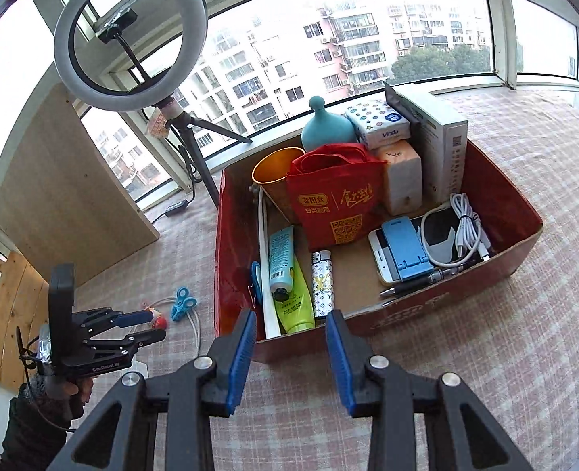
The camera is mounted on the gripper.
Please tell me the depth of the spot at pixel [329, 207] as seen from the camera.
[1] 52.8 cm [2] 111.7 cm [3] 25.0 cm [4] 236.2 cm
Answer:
3
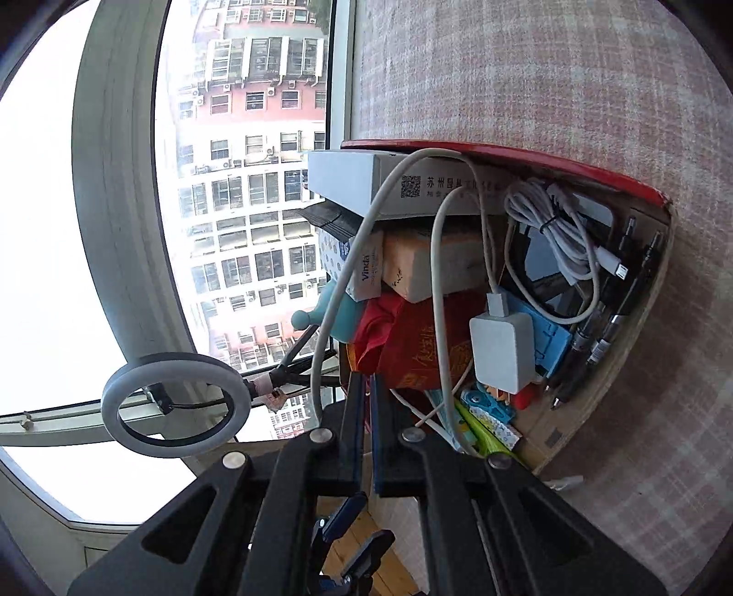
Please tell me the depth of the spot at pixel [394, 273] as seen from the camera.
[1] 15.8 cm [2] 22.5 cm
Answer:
2
